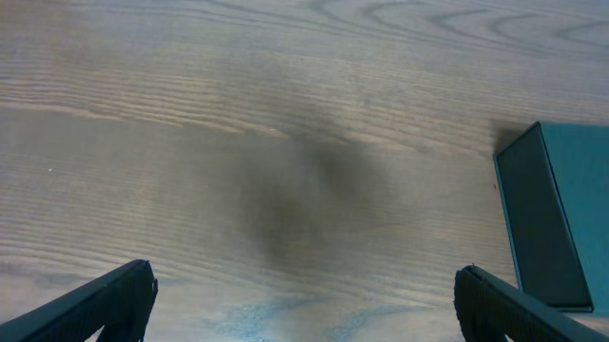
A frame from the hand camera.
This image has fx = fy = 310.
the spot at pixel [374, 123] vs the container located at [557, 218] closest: the container located at [557, 218]
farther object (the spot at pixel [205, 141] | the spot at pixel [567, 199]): the spot at pixel [205, 141]
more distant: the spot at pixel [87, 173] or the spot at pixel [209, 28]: the spot at pixel [209, 28]
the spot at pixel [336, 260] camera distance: 13.0 inches
